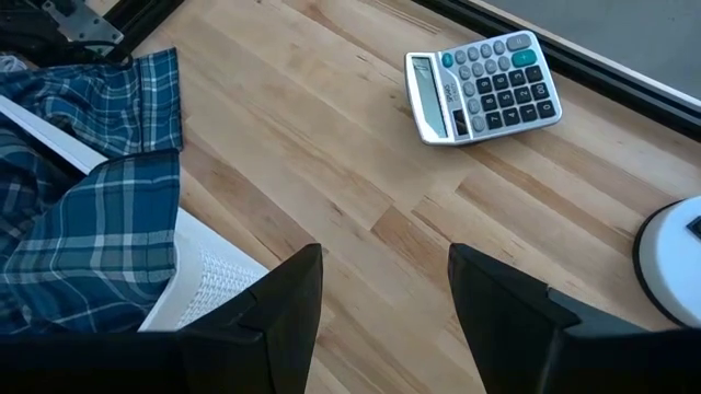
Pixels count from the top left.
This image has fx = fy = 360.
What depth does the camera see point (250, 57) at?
19.7 inches

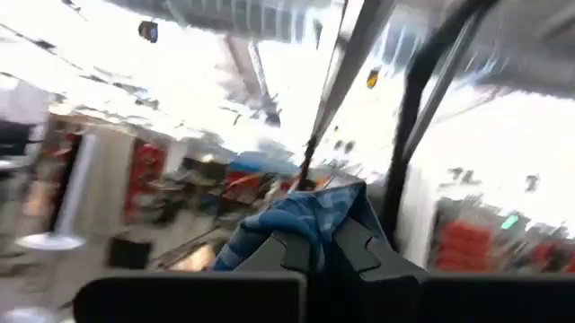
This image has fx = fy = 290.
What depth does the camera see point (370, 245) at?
2.8 inches

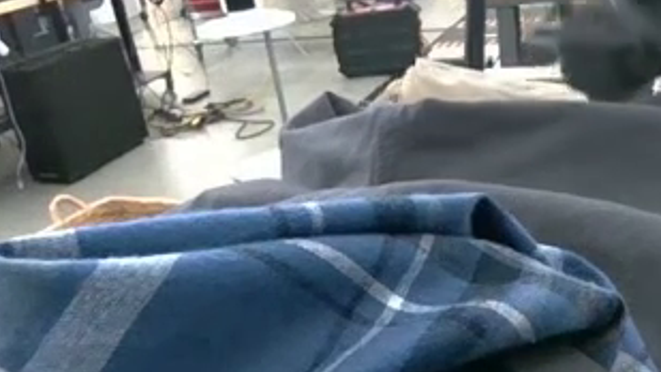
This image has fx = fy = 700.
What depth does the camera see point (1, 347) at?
3.9 inches

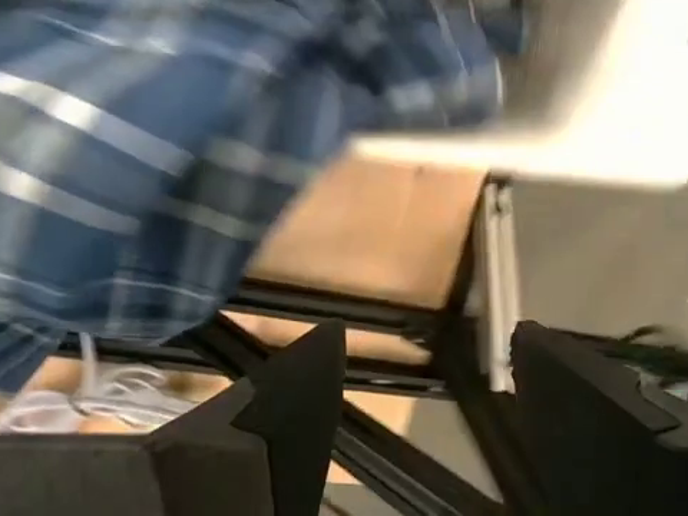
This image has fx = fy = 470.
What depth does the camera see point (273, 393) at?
2.8 inches

